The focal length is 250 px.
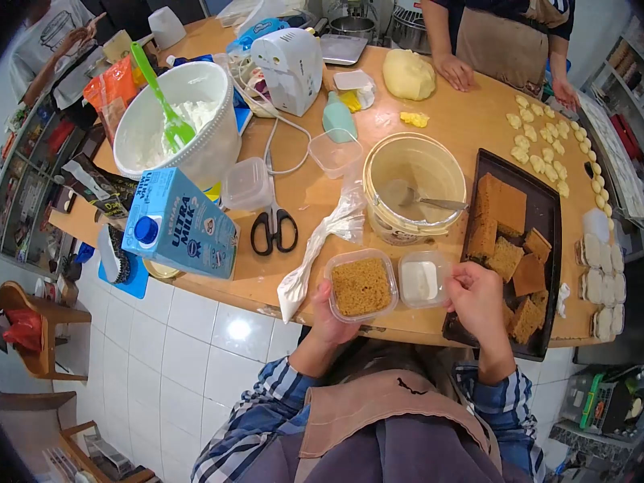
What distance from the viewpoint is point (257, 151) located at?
44.1 centimetres

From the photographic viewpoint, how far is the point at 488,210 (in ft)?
1.083

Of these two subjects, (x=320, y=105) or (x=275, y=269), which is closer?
(x=275, y=269)

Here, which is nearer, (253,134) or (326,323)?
(326,323)

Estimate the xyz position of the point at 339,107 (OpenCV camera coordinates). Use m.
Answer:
(0.033, -0.274, 0.451)

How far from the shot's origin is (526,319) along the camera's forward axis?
288 millimetres

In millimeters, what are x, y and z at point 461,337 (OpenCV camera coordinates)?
(217, 152, 323)

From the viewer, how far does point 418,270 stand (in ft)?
1.132

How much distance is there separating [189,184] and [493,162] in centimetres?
51.2

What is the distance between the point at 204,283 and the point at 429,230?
1.160 ft

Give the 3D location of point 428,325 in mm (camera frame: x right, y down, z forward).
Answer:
(158, 127, 332)

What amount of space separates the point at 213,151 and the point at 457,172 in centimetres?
33.7

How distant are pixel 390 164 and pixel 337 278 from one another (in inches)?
7.46

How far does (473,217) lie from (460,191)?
0.346ft

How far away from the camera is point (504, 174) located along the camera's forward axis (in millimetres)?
375

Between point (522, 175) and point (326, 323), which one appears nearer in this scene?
point (326, 323)

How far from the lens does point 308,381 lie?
32.0 cm

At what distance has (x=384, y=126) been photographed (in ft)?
1.460

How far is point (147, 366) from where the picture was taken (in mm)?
999

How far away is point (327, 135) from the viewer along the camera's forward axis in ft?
1.421

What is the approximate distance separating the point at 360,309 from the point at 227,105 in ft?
1.001
